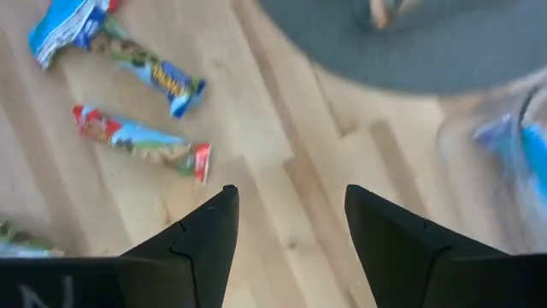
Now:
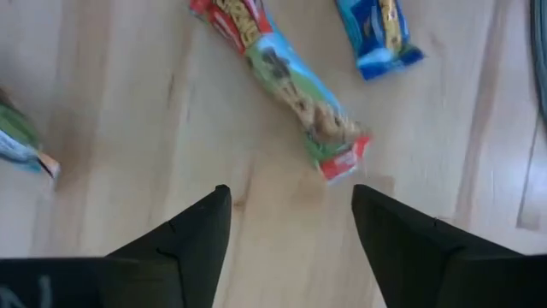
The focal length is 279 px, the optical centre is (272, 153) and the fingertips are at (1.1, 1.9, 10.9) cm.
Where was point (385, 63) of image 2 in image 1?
[185, 102]
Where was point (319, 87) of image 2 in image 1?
[157, 139]
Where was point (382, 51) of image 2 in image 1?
[177, 98]
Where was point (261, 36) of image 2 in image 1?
[111, 136]
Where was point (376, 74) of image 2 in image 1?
[182, 111]
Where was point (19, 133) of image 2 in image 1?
[39, 246]
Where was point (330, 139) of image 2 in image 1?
[178, 161]
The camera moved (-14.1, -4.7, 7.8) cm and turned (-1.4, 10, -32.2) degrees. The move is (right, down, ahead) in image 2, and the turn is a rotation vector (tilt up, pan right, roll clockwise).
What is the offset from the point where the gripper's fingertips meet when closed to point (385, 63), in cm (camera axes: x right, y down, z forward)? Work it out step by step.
Same point in image 1: (185, 102)
Lens distortion: small
Without the rotation = (185, 102) rotated by (1.4, -10, 32.2) degrees = (177, 37)
Shift in x = 177 - 385 = -208 px
Pixels from centre = 177 - 272 = -95 px
Depth = (focal length × move right - pixels from centre × move ahead) / shift = (279 × (-14.1) - (-95) × 7.8) / (-208) = (-3933.9 - (-741)) / (-208) = -3192.9 / (-208) = 15.4 cm
Right of the camera = (x - centre x) × depth / focal length = (385 - 272) × 15.4 / 279 = 6.2 cm
Down from the camera = (y - centre y) × depth / focal length = (63 - 153) × 15.4 / 279 = -5.0 cm
Offset = (right, down, depth) - fingertips = (6.2, -5.0, 15.4) - (1.1, 1.9, 10.9) = (5.1, -6.9, 4.5) cm
If I closed now, would that point be between the fingertips? no
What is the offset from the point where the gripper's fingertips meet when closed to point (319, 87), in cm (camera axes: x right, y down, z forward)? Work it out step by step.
Same point in image 1: (157, 139)
Lens distortion: small
Without the rotation = (157, 139) rotated by (1.4, -10, 32.2) degrees = (128, 52)
Shift in x = 128 - 319 = -191 px
Pixels from centre = 128 - 272 = -144 px
Depth = (focal length × move right - pixels from centre × move ahead) / shift = (279 × (-14.1) - (-144) × 7.8) / (-191) = (-3933.9 - (-1123.2)) / (-191) = -2810.7 / (-191) = 14.7 cm
Right of the camera = (x - centre x) × depth / focal length = (319 - 272) × 14.7 / 279 = 2.5 cm
Down from the camera = (y - centre y) × depth / focal length = (87 - 153) × 14.7 / 279 = -3.5 cm
Offset = (right, down, depth) - fingertips = (2.5, -3.5, 14.7) - (1.1, 1.9, 10.9) = (1.4, -5.4, 3.8) cm
If I closed now, would that point be between the fingertips? no
